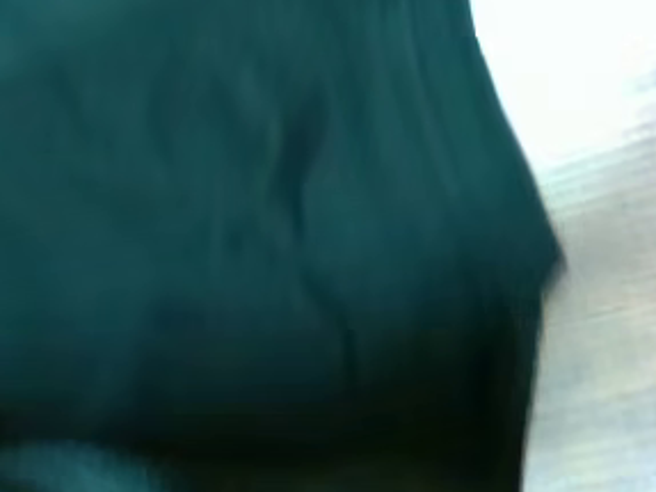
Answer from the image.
Judging from the image, how far is pixel <286, 37> from pixel <387, 92> in m? Answer in a sentence. -> The distance is about 0.04 m.
If I drew a straight line from pixel <472, 458> to pixel <337, 81>, how long would it be in m? Tell me briefly. -> Approximately 0.15 m.
Estimate, in the real 3D scene, the distance from pixel <641, 355> to pixel <499, 44>. (Unit: m) Tell me briefly. -> About 0.12 m apart.
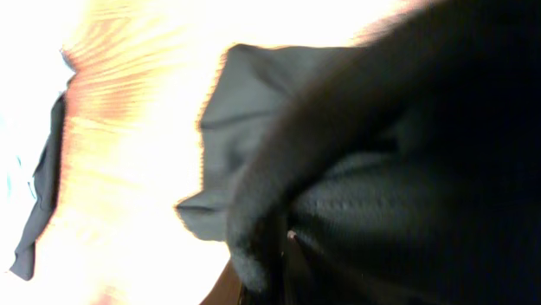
Judging from the image, how far is pixel <128, 41> from pixel <96, 238> in m? Answer in a sentence. -> The distance is about 0.27 m.
If I drew a straight line from pixel <24, 97> to pixel <154, 225>, how long would it be in m? Tell me briefly. -> Approximately 0.28 m.
Estimate, in the real 3D scene, the distance from pixel <100, 66> to pixel <331, 9>. (Unit: m) Tell me briefly. -> About 0.29 m apart.
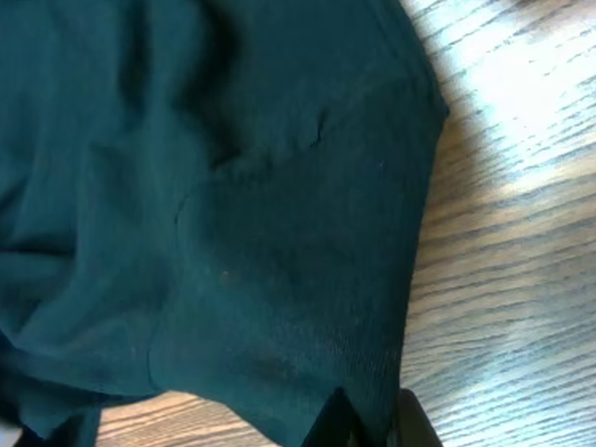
Judging from the image, how far is pixel <141, 428> from pixel <526, 358> in m? Answer in a sentence. -> The distance is about 0.23 m.
If I drew a straight line from pixel <85, 245> to pixel <502, 299>, how long would it be in m? Tell me briefly. -> Approximately 0.21 m.
Estimate, in the real 3D scene, the distance from pixel <190, 308> to pixel <98, 391>. (Unit: m) Tell me briefly. -> About 0.09 m apart.
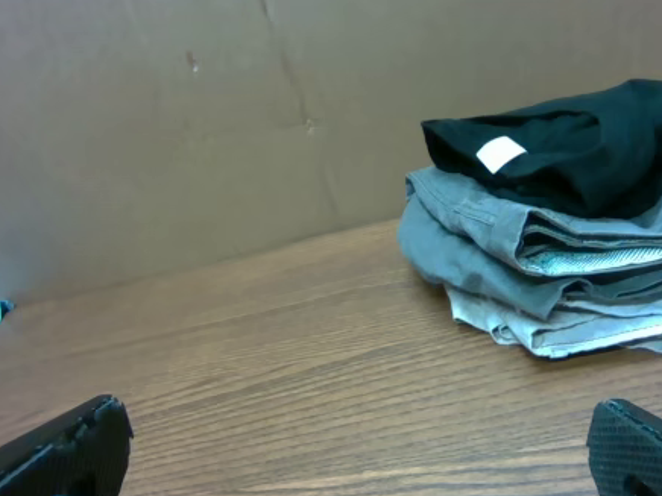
Judging from the image, how far is pixel <547, 475> from pixel <116, 113> in m? Answer in a sentence. -> The distance is about 0.58 m.
If I drew a straight line from pixel <249, 463> to pixel <383, 90>, how long would it be in m? Tell me briefly. -> Approximately 0.42 m.
Estimate, in the real 3D scene, the distance from pixel <96, 483> to pixel <11, 348>. (Unit: m) Tell me briefly. -> About 0.67 m apart.
